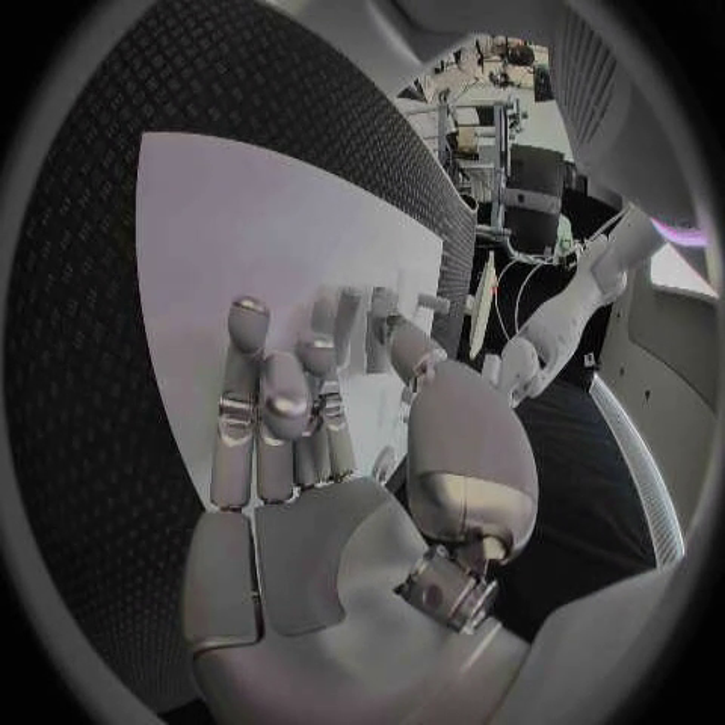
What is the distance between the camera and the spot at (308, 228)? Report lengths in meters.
approx. 0.123m
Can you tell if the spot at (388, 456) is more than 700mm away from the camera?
nope
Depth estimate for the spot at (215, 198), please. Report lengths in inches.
approx. 2.9in
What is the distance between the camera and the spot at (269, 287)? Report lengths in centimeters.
approx. 11.3cm
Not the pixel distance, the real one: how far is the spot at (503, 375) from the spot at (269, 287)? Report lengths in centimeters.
approx. 44.2cm
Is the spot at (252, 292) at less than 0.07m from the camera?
nope
